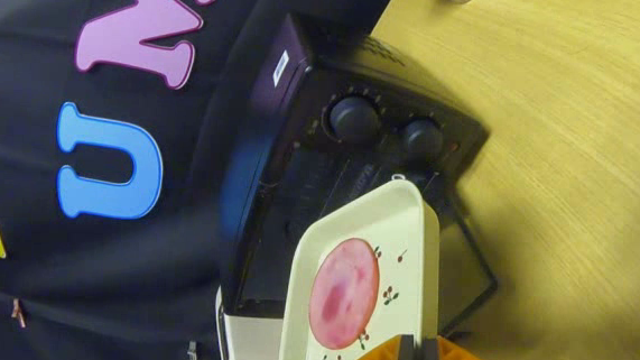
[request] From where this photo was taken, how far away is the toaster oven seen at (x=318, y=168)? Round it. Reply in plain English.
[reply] From the lens, the toaster oven seen at (x=318, y=168) is about 30 centimeters away.
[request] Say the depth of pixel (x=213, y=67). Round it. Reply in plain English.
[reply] From the lens, pixel (x=213, y=67) is about 77 centimeters away.
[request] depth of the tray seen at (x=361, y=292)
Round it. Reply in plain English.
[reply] The tray seen at (x=361, y=292) has a depth from the camera of 21 centimeters.
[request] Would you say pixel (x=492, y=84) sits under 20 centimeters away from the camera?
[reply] nope
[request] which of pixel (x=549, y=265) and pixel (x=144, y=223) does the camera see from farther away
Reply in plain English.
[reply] Between pixel (x=144, y=223) and pixel (x=549, y=265), the one that lies farther from the camera is pixel (x=144, y=223).
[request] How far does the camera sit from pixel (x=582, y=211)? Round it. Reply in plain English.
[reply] The camera's distance to pixel (x=582, y=211) comes out to 21 centimeters.
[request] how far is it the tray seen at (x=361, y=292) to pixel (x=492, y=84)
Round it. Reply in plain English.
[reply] Between the tray seen at (x=361, y=292) and pixel (x=492, y=84), the distance is 27 centimeters.
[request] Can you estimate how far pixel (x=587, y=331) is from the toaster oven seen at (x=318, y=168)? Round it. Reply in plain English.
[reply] The vector from the toaster oven seen at (x=318, y=168) to pixel (x=587, y=331) has a length of 25 centimeters.
